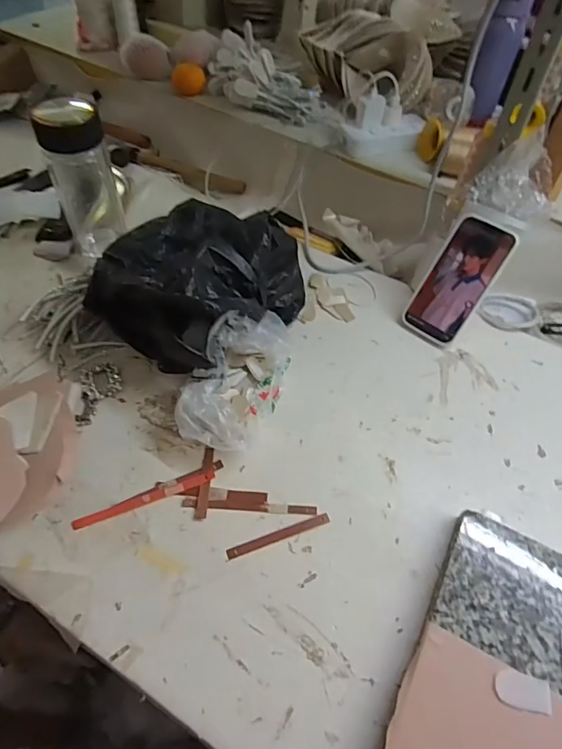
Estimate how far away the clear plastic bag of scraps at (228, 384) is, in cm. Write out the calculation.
Opposite edges: (271, 313), (203, 445)
True size across the line of sight ≈ 17.3 cm
Size in the image = √((271 − 203)² + (445 − 313)²) = 148 px
Focal length ≈ 470 px
Depth = focal length × true size / size in the image = 470 × 17.3 / 148 = 54.9 cm
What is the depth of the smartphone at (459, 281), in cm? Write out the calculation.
Opposite edges: (493, 224), (420, 336)
True size across the line of sight ≈ 18.0 cm
Size in the image = √((493 − 420)² + (336 − 224)²) = 134 px
Depth = focal length × true size / size in the image = 470 × 18.0 / 134 = 63.1 cm
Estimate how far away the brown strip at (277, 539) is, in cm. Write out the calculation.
Opposite edges: (226, 556), (328, 516)
True size across the line of sight ≈ 11.1 cm
Size in the image = √((328 − 226)² + (556 − 516)²) = 110 px
Depth = focal length × true size / size in the image = 470 × 11.1 / 110 = 47.4 cm
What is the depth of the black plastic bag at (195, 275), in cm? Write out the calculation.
Opposite edges: (111, 329), (288, 233)
True size across the line of sight ≈ 26.3 cm
Size in the image = √((288 − 111)² + (329 − 233)²) = 201 px
Depth = focal length × true size / size in the image = 470 × 26.3 / 201 = 61.5 cm
